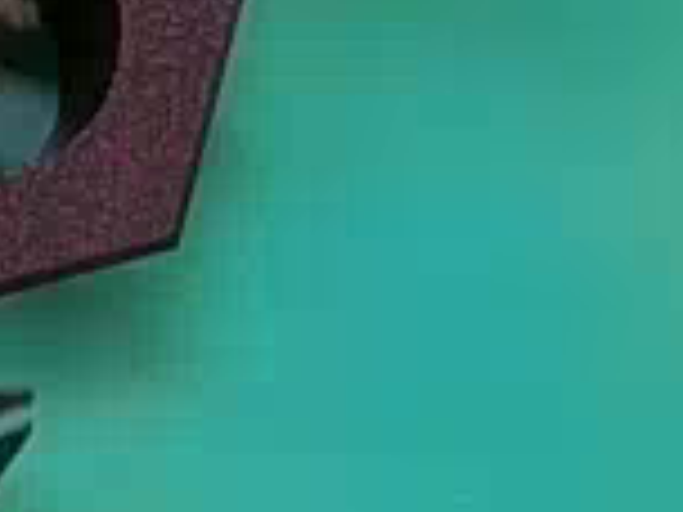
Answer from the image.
**Question:** Camera distance of the point at (680, 285)? Reply in plain English.
**Answer:** Estimated at 38.4 cm.

**Question:** Need depth of the point at (671, 460) from the camera. Reply in plain English.
**Answer:** Depth: 37.8 cm.

**Question:** Is the separation between the point at (146, 379) and the camera under 25 cm? True or false?
**Answer:** false

**Question:** What is the depth value of the point at (649, 294)? Reply in plain English.
**Answer:** Around 38.0 cm.

**Question:** How far would I have to move to get from the point at (635, 343) to the point at (303, 74) in a straight line? Reply in plain English.
**Answer:** Close to 16.7 cm.

**Question:** the depth at the point at (635, 343)? Reply in plain English.
**Answer:** The point at (635, 343) sits about 37.7 cm away.

